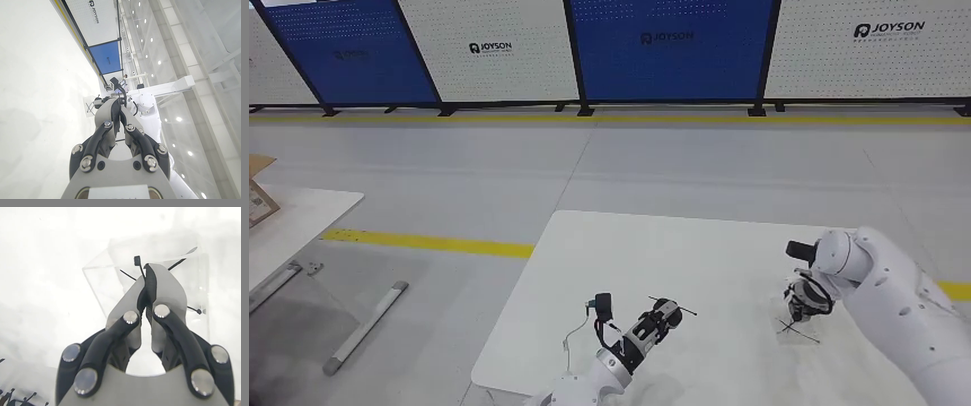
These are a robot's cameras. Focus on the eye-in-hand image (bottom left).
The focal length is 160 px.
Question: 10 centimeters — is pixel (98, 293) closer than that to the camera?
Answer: no

